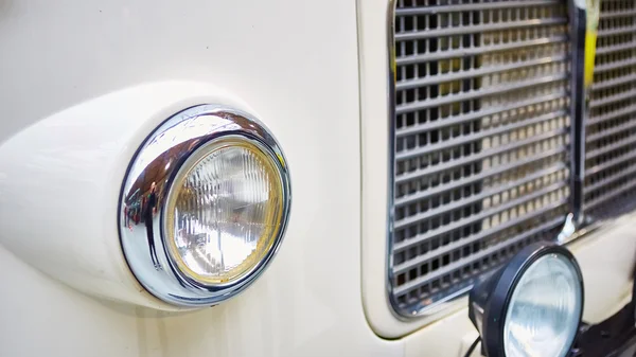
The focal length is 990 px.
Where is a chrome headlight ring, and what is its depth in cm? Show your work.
Location: (160, 183)
Edge pixels: (156, 296), (217, 105)
Span in the image = sqrt((217 - 156)**2 + (296 - 105)**2) = 201 px
Physical span ~ 23.0 cm
Distance = focal length * physical span / span in the image = 990 * 23.0 / 201 = 113.3 cm
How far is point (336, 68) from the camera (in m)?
1.43
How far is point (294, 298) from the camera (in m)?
1.42
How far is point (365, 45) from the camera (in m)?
1.46
